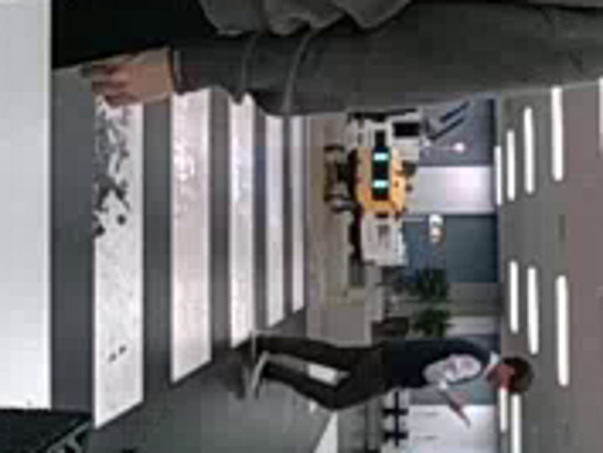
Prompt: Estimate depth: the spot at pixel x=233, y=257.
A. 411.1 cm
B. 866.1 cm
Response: A

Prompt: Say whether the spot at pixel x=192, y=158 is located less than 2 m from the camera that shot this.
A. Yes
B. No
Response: B

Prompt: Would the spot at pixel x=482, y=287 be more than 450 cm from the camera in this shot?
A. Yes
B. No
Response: A

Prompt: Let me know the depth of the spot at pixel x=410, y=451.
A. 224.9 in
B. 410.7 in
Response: B

